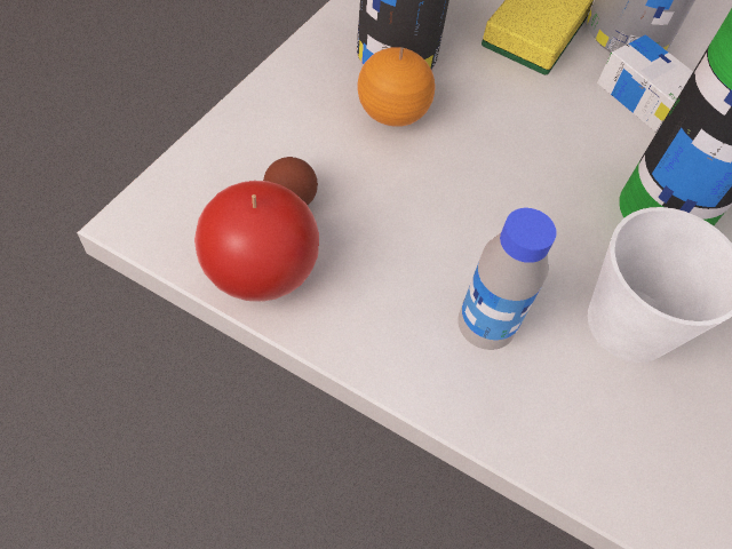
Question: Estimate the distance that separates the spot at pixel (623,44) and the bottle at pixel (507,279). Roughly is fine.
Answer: Around 360 mm.

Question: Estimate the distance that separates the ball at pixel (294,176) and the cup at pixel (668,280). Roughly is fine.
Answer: Around 279 mm.

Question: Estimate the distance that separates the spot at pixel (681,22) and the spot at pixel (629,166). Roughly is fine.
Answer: Around 163 mm.

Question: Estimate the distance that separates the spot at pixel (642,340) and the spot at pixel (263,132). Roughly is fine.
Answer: Around 332 mm.

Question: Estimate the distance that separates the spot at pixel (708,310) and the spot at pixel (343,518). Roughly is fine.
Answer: Around 933 mm.

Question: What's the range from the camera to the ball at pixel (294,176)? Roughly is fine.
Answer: Maybe 495 mm.

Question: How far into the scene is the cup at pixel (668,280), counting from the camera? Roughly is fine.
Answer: Looks like 486 mm.

